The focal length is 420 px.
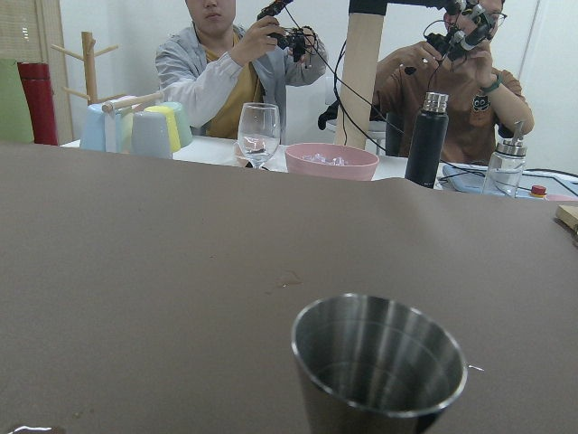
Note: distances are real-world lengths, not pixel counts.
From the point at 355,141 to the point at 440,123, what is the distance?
0.34 metres

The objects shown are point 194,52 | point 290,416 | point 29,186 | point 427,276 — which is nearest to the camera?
point 290,416

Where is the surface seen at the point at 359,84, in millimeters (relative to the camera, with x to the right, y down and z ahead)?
(198, -380, 1184)

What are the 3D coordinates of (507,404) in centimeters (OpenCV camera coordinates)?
(13.3, 11.3, 25.5)

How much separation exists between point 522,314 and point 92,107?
2.461 ft

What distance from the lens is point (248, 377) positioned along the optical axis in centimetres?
25.8

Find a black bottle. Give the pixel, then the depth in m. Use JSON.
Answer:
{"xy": [427, 141], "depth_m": 0.946}

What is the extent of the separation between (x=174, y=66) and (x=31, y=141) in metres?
0.62

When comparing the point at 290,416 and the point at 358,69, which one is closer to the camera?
the point at 290,416

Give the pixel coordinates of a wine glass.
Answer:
(259, 132)

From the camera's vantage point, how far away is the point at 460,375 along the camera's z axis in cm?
11.2

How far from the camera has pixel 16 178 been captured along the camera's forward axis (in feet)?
1.81

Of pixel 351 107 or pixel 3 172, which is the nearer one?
pixel 3 172

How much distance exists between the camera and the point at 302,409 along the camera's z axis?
23.9 centimetres

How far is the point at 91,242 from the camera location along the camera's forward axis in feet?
1.33

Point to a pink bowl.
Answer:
(332,161)

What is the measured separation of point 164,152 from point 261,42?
1.836ft

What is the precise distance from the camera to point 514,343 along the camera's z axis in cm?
31.3

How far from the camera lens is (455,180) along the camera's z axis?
1.02 metres

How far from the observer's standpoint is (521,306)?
1.187 ft
